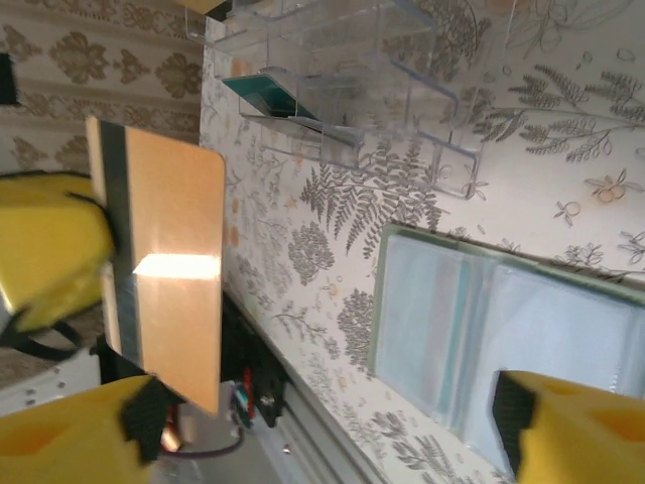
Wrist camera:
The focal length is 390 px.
the spot at pixel (499,238) z-depth ... 0.19 m
the orange credit card located at (176,202) z-depth ... 0.10 m
the spot at pixel (570,369) z-depth ... 0.16 m
the spot at pixel (570,56) z-depth ... 0.16 m
the spot at pixel (106,433) z-depth ... 0.07 m
the spot at pixel (391,466) z-depth ... 0.26 m
measured depth of the spot at pixel (53,26) ... 0.53 m
real distance the spot at pixel (106,433) to the orange credit card located at (176,202) ... 0.05 m
